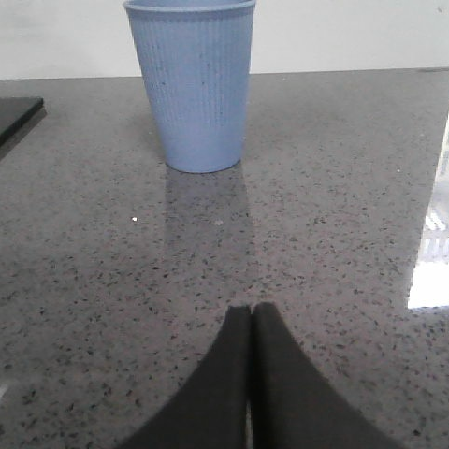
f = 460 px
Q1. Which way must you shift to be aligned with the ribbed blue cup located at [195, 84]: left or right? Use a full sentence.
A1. The ribbed blue cup located at [195, 84] is positioned to the gripper's left.

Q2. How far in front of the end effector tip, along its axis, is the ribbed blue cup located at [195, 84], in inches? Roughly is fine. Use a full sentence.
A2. Along the tool axis, the ribbed blue cup located at [195, 84] sits beyond the tool tip by 7 in.

